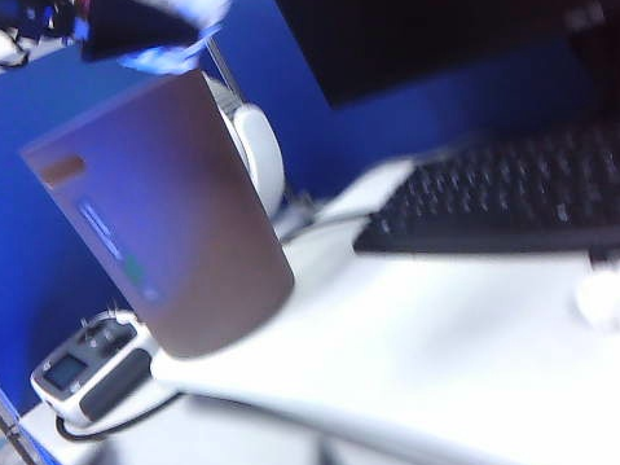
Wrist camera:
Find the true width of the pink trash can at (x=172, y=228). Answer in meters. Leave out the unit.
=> 0.167
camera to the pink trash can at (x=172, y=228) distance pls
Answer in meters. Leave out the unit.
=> 0.540
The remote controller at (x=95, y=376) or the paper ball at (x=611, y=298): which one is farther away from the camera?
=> remote controller
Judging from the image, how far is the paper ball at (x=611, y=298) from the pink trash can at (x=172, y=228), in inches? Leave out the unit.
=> 13.8
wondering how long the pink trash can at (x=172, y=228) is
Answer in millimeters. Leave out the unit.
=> 254
